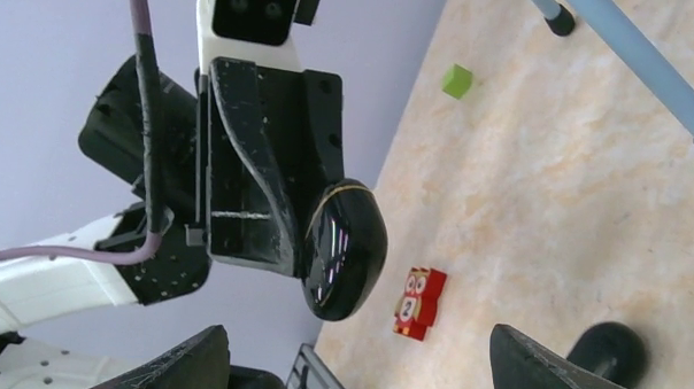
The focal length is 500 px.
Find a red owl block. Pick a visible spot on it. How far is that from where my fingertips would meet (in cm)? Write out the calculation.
Where the fingertips would meet: pixel (360, 336), depth ≈ 14.9 cm
Red owl block: pixel (415, 312), depth ≈ 47.6 cm
Ahead = object depth - fingertip depth = 47.6 - 14.9 = 32.7 cm
Right of the fingertips ≈ 4.4 cm
Down from the fingertips ≈ 2.3 cm
Distance = √(ahead² + right² + down²) = √(32.7² + 4.4² + 2.3²) = 33.1 cm
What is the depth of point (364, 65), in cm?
81.1
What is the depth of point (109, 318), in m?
0.731
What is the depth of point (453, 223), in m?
0.509
